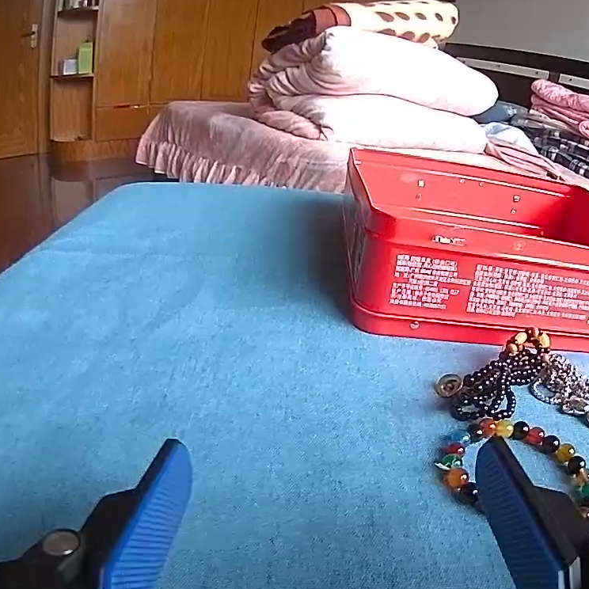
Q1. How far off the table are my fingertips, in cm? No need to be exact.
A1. 4

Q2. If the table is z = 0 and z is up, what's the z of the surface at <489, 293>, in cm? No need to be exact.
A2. 3

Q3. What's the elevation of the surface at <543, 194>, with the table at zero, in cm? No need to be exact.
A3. 5

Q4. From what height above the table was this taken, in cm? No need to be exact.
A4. 13

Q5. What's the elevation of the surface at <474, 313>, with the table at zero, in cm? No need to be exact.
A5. 2

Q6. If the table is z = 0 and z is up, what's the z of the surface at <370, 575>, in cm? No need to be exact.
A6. 0

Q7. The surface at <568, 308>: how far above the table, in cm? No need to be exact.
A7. 3

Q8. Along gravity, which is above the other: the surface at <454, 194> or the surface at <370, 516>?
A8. surface at <454, 194>

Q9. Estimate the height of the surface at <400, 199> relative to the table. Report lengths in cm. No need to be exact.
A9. 2

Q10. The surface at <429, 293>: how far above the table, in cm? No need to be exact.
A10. 3

